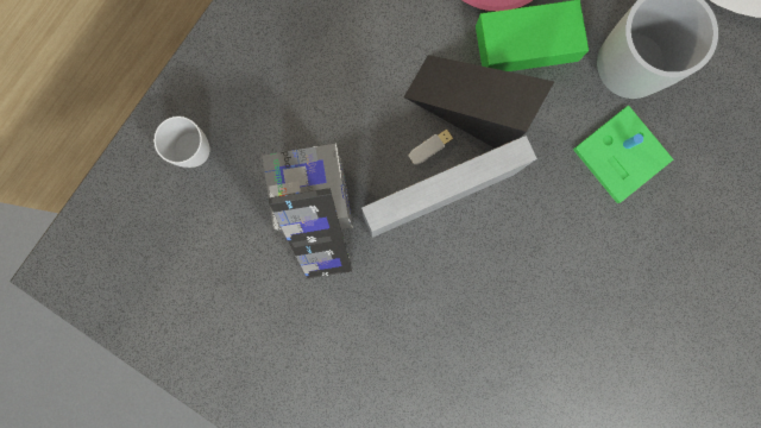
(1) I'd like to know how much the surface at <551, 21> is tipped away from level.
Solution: 0°
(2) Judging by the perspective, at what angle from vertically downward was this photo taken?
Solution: 5°
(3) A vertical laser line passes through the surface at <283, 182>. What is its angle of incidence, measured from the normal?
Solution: 0°
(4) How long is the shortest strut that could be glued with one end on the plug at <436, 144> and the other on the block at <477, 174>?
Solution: 3cm
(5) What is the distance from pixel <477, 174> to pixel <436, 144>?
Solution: 12cm
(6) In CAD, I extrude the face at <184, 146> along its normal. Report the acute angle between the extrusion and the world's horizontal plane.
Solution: 90°
